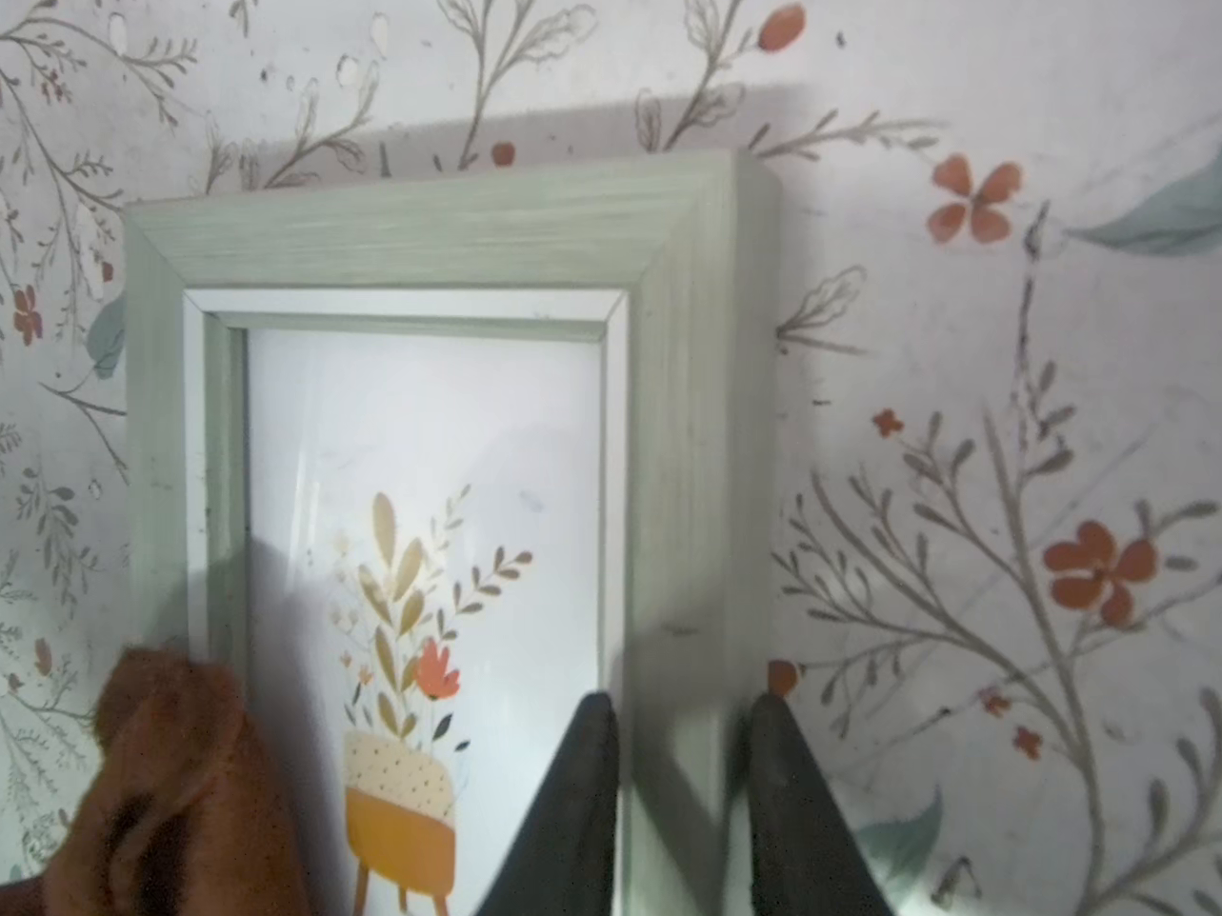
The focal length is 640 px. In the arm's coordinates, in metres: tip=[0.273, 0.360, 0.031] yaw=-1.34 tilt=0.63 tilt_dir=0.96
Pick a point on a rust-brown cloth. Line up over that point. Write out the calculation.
Rust-brown cloth: at (173, 873)
Going straight down, the gripper lands at: (690, 733)
Gap right in the picture: about -0.109 m
Gap up in the picture: about -0.046 m
Picture right, in the arm's axes = (cos(yaw), sin(yaw)) = (cos(-1.34), sin(-1.34)) = (0.229, -0.973)
Picture up, in the arm's axes = (-sin(yaw), cos(yaw)) = (0.973, 0.229)
Move = gap right * picture right + gap up * picture up = -0.109 * (0.229, -0.973) + (-0.046) * (0.973, 0.229) = (-0.070, 0.096) m
Target = tip + move = (0.273, 0.360) + (-0.070, 0.096) = (0.203, 0.456) m
Distance to move = sqrt((-0.070)^2 + 0.096^2) = 0.119 m
Lined up before the move (within 0.02 m)? 0.119 >= 0.02, so no
